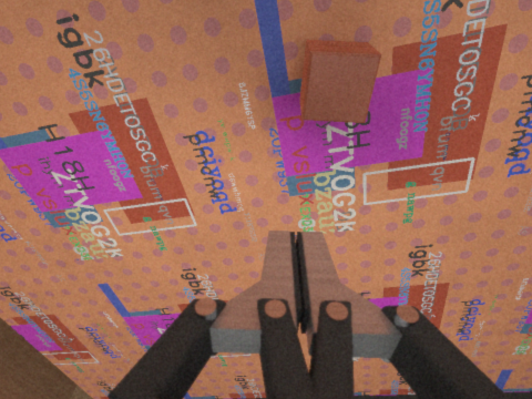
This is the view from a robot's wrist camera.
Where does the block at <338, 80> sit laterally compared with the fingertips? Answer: Right 3.0 centimetres.
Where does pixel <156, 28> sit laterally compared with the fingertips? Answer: Left 8.0 centimetres.
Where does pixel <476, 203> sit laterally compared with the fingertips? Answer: Right 16.5 centimetres.
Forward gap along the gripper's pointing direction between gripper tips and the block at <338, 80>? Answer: 11.4 centimetres.
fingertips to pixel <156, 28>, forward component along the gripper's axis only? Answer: 15.6 centimetres.
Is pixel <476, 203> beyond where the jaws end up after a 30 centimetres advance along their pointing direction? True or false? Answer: False.
